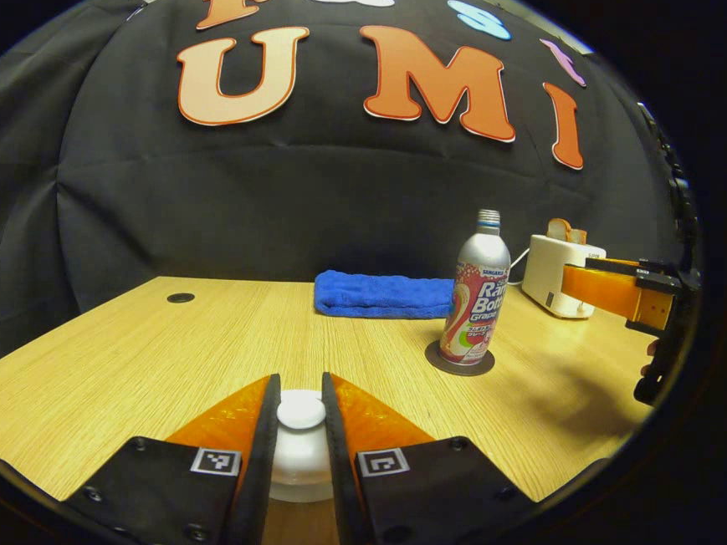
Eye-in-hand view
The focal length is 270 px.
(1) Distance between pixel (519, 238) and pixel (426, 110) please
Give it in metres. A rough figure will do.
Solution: That's roughly 0.41 m.
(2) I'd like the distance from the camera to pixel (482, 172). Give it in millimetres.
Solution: About 522 mm.
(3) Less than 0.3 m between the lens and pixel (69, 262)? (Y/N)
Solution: N.
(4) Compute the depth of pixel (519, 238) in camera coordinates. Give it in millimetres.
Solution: Pixel (519, 238) sits about 612 mm away.
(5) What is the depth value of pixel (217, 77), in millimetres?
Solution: 375 mm.
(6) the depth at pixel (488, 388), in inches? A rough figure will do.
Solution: Close to 10 in.
